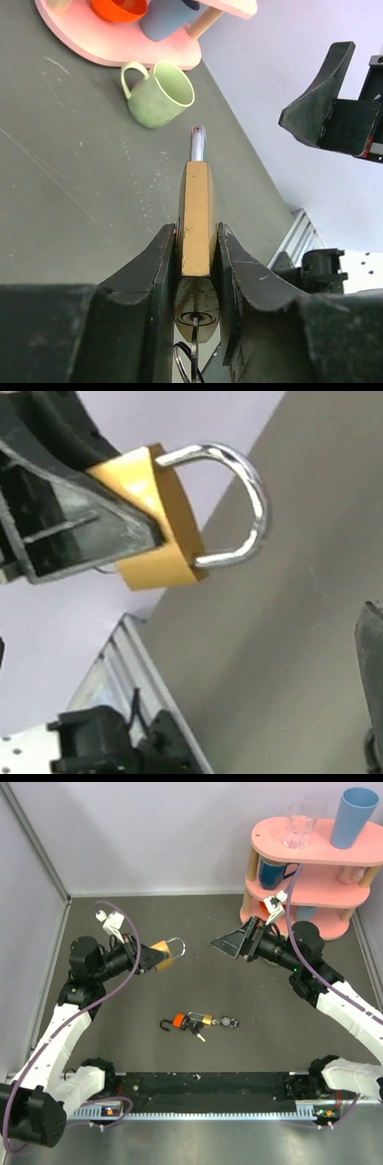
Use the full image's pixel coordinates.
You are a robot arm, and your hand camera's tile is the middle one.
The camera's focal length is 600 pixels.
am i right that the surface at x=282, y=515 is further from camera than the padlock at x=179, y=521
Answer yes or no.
yes
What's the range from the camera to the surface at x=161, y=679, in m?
0.750 m
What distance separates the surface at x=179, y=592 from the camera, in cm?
78.7 cm
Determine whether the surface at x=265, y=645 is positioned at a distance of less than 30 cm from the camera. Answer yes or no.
no
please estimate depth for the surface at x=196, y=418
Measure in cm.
77.9 cm
